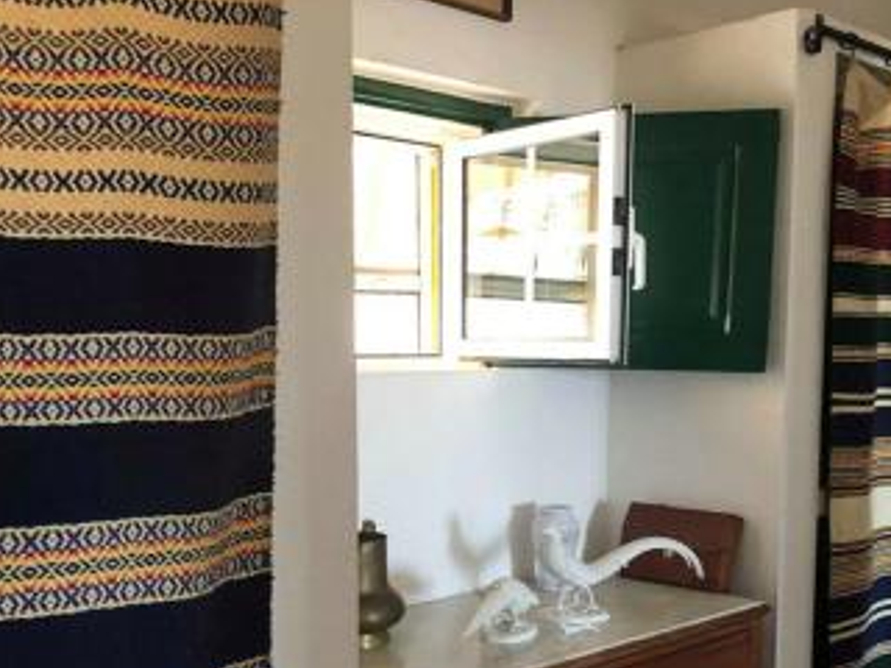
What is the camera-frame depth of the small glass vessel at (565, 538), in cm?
244.7
